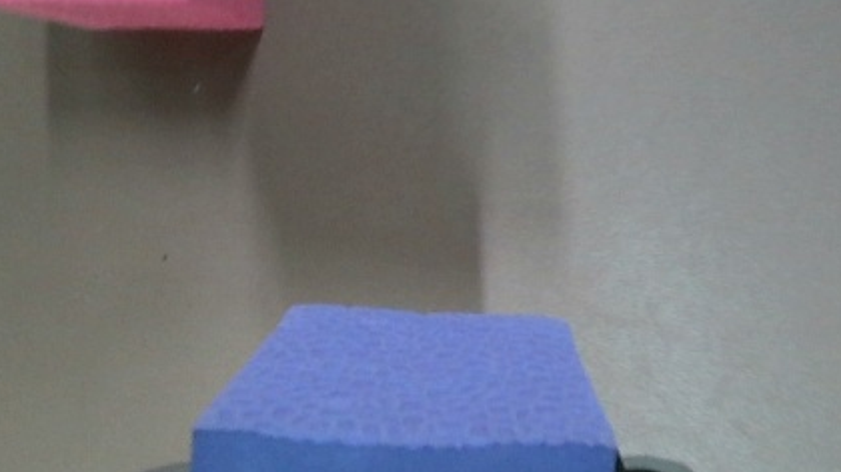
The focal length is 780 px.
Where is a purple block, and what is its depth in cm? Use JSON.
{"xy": [391, 457], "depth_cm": 10.5}
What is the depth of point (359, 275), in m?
0.247
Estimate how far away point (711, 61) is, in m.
0.241
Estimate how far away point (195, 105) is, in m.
0.247
